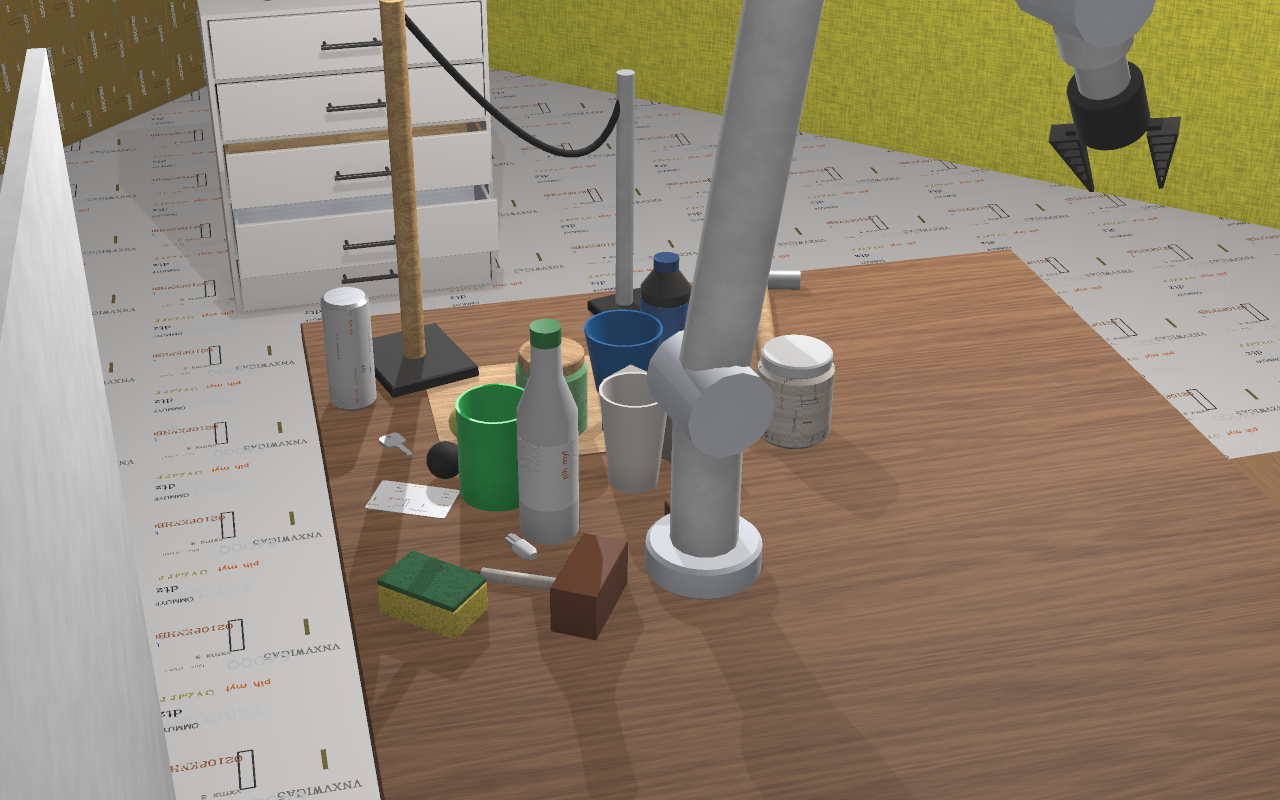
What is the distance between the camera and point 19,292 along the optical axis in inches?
55.12

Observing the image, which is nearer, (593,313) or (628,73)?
(628,73)

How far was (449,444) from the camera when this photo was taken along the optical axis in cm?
175.6

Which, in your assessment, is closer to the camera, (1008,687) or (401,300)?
(1008,687)

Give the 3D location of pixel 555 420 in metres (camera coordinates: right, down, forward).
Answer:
(-0.081, 0.020, 1.604)

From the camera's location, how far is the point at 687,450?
1.544 m

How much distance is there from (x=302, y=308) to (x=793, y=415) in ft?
7.405

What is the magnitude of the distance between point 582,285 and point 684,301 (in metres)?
2.018

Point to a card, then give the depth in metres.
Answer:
(413, 499), 1.739 metres

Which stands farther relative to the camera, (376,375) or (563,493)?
(376,375)

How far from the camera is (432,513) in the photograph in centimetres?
171.8

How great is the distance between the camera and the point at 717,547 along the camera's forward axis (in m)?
1.594

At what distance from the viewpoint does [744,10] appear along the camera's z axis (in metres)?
1.376

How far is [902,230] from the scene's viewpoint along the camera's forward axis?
4254mm

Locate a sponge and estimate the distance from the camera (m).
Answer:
(432, 594), 1.536 m

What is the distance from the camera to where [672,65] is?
4.955 m

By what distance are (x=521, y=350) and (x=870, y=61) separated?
3058 mm

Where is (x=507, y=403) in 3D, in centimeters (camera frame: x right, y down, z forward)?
(-13.8, 0.4, 174.7)

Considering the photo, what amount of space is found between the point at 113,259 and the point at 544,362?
2.759 meters
